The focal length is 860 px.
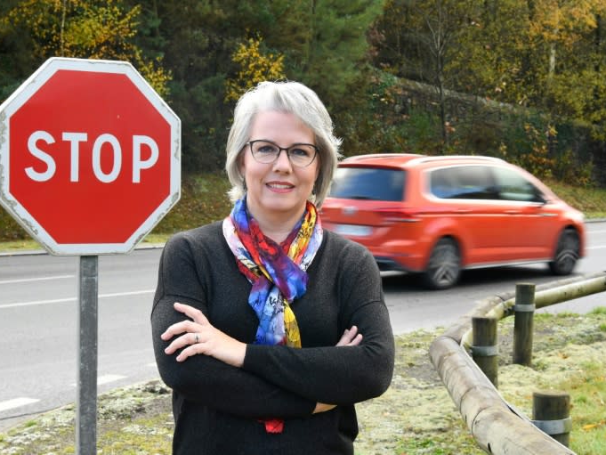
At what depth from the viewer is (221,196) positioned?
2636 centimetres

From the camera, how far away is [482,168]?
12.2 meters

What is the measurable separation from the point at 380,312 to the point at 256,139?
609 mm

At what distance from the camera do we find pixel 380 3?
98.2 feet

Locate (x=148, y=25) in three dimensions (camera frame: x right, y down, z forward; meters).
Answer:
(-4.58, -5.97, 25.48)

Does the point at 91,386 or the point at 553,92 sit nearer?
the point at 91,386

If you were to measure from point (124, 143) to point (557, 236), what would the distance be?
11.6 metres

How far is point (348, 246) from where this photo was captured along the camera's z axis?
98.8 inches

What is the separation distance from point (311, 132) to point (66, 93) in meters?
0.70

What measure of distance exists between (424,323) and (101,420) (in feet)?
15.1

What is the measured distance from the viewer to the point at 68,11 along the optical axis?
2411 cm

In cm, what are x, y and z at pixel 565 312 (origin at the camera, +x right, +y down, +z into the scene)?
(295, 95, 971)

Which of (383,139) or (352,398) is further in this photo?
(383,139)

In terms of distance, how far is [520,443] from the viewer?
2.75 metres

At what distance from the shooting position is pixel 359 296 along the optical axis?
2430mm

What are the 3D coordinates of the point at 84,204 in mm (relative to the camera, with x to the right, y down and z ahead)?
(-639, -67, 2515)

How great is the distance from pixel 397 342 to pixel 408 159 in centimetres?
412

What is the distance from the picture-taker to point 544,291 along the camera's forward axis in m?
7.22

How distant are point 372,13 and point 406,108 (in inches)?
275

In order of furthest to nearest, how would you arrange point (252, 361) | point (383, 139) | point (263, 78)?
point (383, 139) > point (263, 78) > point (252, 361)

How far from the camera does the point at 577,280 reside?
7793mm

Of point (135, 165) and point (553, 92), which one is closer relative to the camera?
point (135, 165)

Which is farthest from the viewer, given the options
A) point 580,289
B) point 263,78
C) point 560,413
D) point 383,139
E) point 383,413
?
point 383,139
